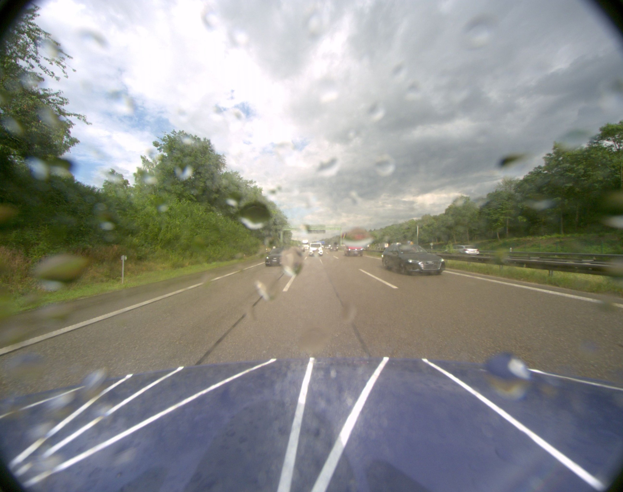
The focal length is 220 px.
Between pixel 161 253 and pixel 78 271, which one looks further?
pixel 161 253

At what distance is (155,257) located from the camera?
53.6 feet

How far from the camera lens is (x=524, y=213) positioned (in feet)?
216

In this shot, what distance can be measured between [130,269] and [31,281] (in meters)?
4.71

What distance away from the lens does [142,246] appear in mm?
15989

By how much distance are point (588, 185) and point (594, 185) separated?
0.81m

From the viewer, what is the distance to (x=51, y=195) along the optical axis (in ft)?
43.5

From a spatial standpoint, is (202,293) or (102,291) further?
(102,291)

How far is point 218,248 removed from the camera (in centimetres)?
2525

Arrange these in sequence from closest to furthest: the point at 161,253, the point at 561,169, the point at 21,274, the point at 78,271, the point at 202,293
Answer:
the point at 202,293 < the point at 21,274 < the point at 78,271 < the point at 161,253 < the point at 561,169

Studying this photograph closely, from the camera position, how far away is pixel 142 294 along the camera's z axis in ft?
27.9

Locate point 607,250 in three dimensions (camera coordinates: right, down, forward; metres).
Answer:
(34.37, 0.20, 25.55)

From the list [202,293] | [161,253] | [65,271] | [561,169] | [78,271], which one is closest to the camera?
[202,293]

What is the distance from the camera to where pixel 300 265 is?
59.4 ft

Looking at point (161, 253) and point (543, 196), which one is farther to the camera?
point (543, 196)

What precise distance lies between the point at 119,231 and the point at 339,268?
15.6m

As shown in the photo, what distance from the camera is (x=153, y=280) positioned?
13457 mm

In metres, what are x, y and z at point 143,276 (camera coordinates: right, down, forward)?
(-10.49, 1.72, 13.54)

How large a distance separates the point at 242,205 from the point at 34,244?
3202cm

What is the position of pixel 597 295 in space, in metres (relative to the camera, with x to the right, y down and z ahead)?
(7.57, 1.26, 5.82)

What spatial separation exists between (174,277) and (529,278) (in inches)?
683

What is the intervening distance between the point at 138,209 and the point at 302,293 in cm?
1727

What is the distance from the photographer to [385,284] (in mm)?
8834
